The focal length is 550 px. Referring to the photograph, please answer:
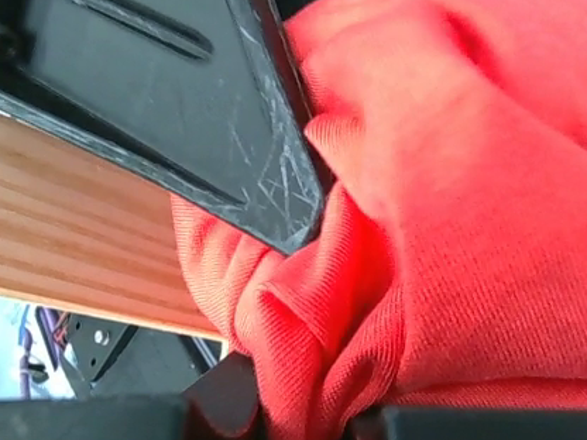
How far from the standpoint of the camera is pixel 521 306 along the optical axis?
81mm

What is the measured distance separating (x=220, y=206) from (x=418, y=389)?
4.5 centimetres

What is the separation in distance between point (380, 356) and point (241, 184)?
3.8 cm

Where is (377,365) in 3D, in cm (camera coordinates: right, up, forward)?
(1.2, -2.2, 8.0)

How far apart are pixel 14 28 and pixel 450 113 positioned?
0.275 feet

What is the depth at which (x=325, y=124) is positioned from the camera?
0.301ft

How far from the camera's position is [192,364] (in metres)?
0.332

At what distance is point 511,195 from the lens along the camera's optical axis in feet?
0.286

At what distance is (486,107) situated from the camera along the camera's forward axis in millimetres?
91

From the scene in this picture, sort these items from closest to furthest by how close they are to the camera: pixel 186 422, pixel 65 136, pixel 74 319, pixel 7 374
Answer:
pixel 186 422 < pixel 65 136 < pixel 74 319 < pixel 7 374

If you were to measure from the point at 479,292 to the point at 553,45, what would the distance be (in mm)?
66

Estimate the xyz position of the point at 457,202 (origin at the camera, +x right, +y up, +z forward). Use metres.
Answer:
(0.026, 0.003, 0.085)

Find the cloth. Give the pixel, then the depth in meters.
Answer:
[503,202], 0.086 meters

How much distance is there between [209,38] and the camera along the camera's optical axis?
0.315 feet

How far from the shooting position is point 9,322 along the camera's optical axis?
0.518 metres

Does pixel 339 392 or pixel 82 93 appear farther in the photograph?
pixel 82 93

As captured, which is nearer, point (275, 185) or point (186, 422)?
point (186, 422)

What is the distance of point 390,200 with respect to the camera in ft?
0.277
